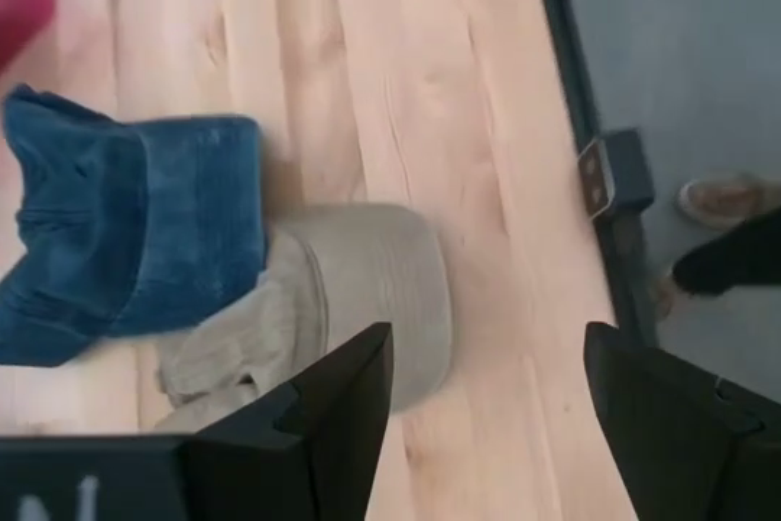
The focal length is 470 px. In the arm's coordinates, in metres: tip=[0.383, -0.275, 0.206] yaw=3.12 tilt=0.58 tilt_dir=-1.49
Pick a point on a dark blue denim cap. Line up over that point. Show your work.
Dark blue denim cap: at (120, 223)
Where the gripper would land: (486, 363)
Offset right in the image ≈ -0.236 m
Offset up in the image ≈ 0.089 m
Image right, in the arm's axes = (cos(yaw), sin(yaw)) = (cos(3.12), sin(3.12)) = (-1.000, 0.022)
Image up, in the arm's axes = (-sin(yaw), cos(yaw)) = (-0.022, -1.000)
Move = offset right · image right + offset up · image up = -0.236 · (-1.000, 0.022) + 0.089 · (-0.022, -1.000) = (0.234, -0.094) m
New position = tip + move = (0.383, -0.275) + (0.234, -0.094) = (0.617, -0.369) m
Distance to move = √(0.234² + (-0.094)²) = 0.252 m
Lined up to begin with (within 0.02 m)? 0.252 ≥ 0.02, so no
